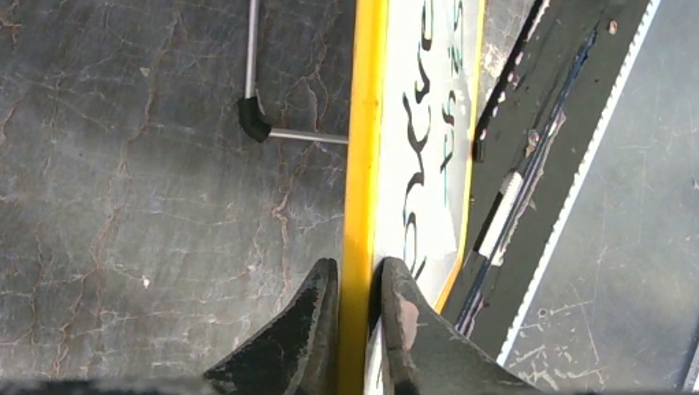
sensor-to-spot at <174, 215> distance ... 309 millimeters
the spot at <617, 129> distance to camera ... 517 millimeters
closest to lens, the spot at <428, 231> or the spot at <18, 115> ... the spot at <428, 231>
